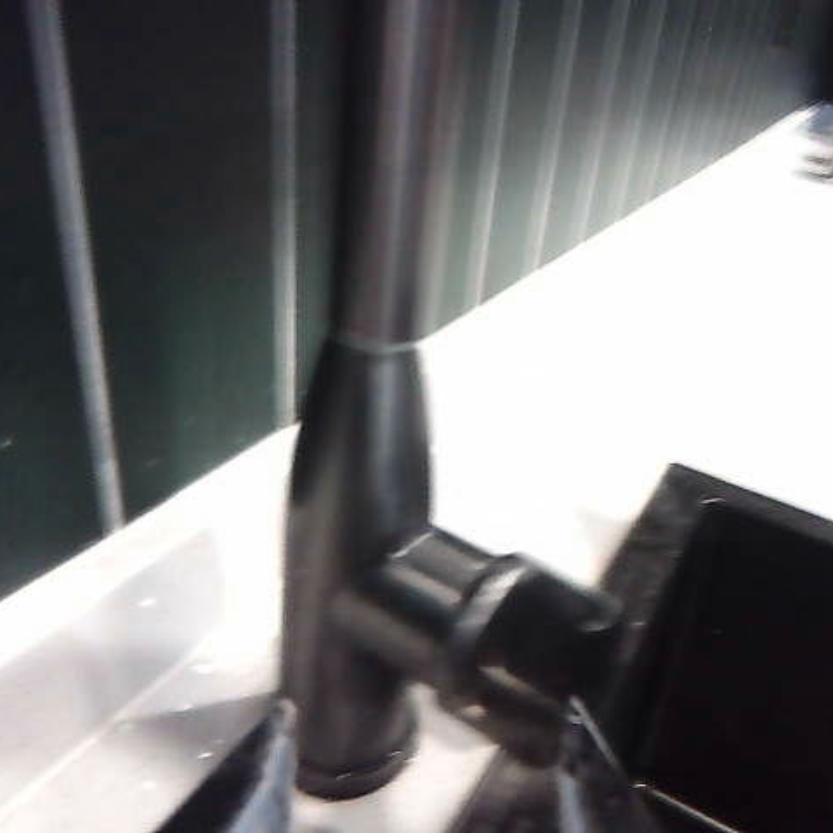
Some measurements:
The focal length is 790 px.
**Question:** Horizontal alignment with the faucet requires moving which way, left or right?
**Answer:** left

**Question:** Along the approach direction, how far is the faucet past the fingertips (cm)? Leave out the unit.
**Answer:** 8.2

